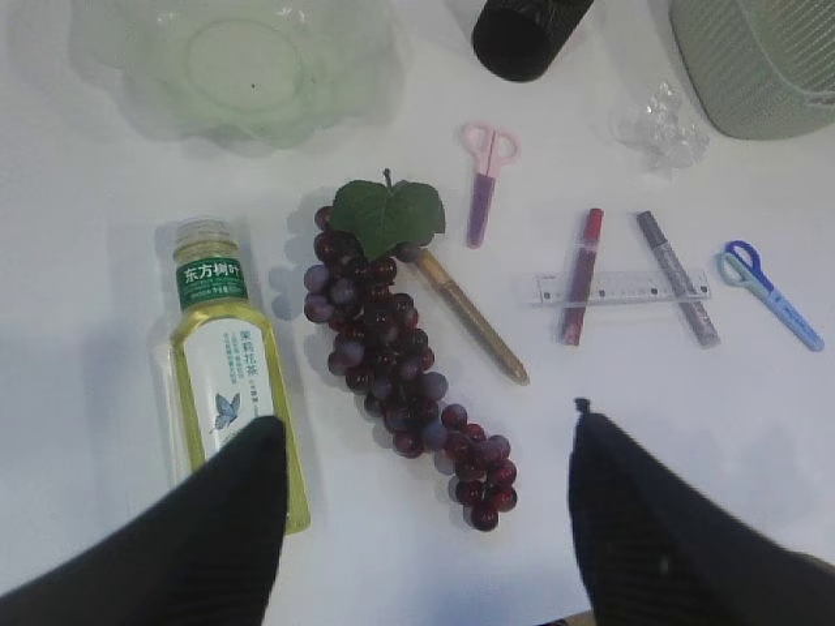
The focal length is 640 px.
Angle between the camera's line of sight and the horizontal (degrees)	65°
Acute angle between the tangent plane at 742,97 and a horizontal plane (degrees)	84°
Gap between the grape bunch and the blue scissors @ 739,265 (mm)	285 millimeters
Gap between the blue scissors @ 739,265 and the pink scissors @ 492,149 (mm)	207 millimeters
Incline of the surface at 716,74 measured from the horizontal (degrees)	81°
